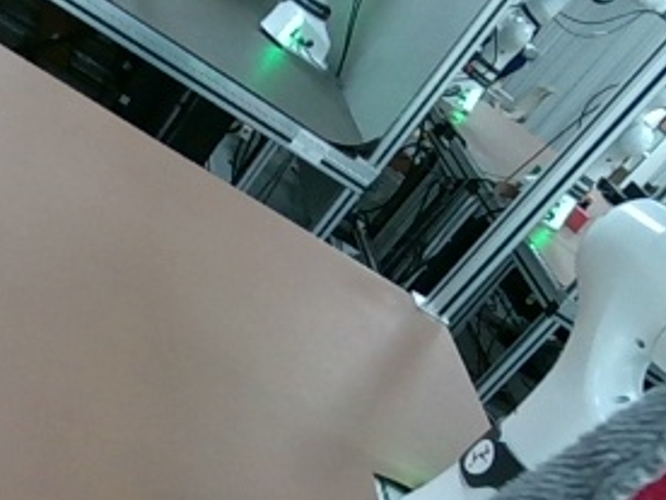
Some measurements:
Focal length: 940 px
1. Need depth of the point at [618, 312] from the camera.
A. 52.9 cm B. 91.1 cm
B
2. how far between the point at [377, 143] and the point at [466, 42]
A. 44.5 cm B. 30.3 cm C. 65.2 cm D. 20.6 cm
B
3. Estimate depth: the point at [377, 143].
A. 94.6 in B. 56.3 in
A
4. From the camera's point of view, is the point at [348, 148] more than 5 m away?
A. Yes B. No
B
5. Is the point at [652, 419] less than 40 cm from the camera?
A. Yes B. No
A
